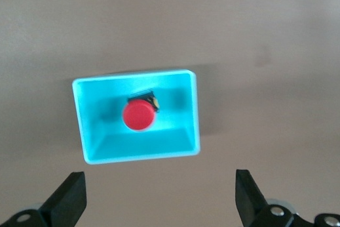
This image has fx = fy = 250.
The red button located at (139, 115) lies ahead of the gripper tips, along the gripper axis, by fourteen centimetres.
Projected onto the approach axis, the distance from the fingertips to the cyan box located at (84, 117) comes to sixteen centimetres.
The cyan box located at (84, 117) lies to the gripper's left.
